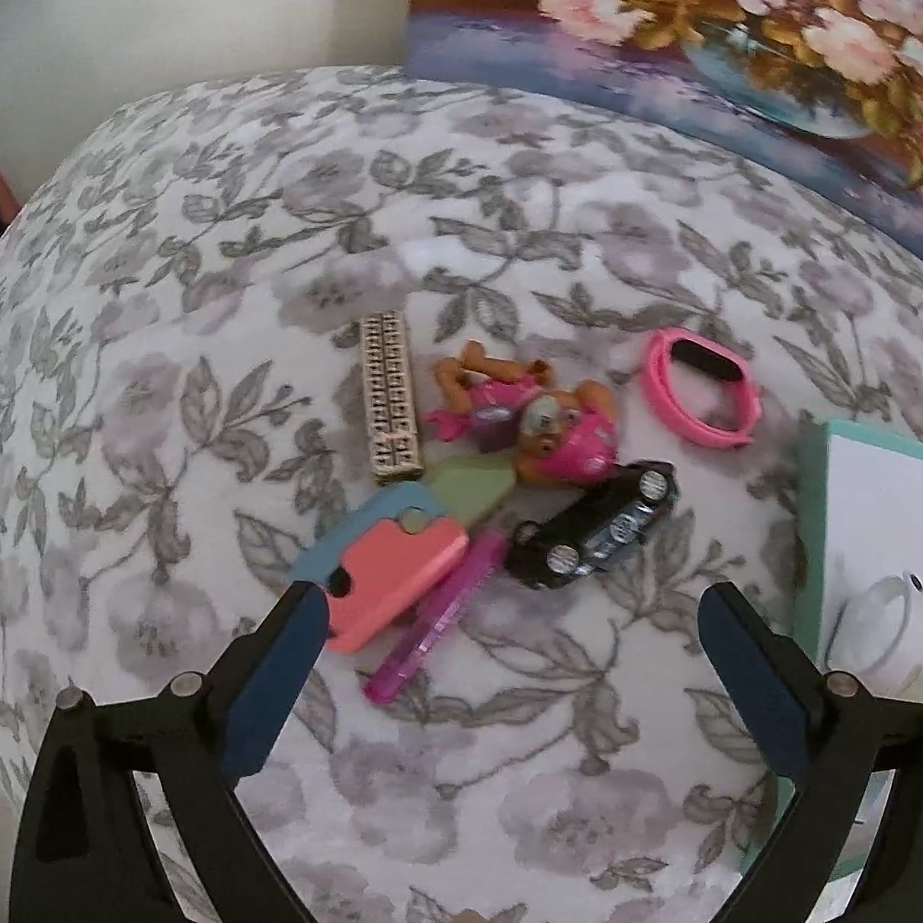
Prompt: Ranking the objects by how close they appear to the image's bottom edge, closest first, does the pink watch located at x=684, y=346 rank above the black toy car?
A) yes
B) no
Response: B)

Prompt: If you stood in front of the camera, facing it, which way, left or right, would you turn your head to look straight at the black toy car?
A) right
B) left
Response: B)

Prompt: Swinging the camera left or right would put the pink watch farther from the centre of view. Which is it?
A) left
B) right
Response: A)

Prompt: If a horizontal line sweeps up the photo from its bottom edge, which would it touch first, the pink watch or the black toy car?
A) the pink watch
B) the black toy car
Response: B)

